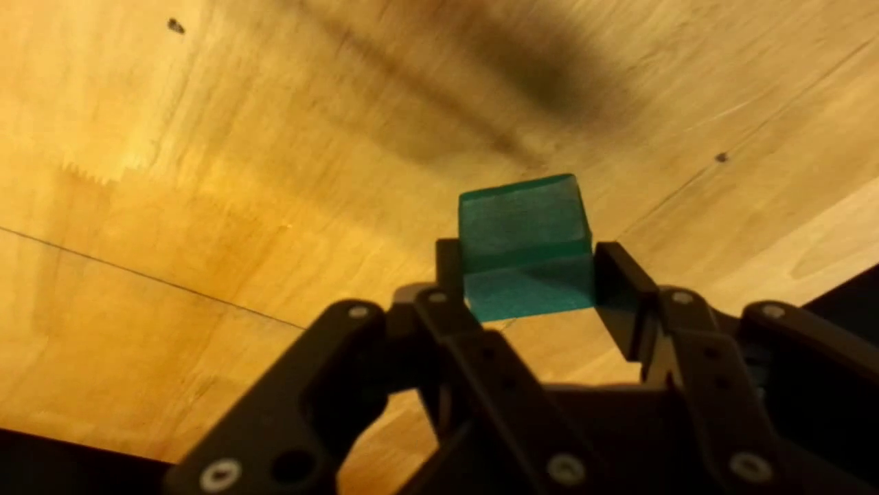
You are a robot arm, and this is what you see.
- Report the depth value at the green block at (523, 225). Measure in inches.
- 6.2 inches
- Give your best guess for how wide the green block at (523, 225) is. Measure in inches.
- 1.5 inches
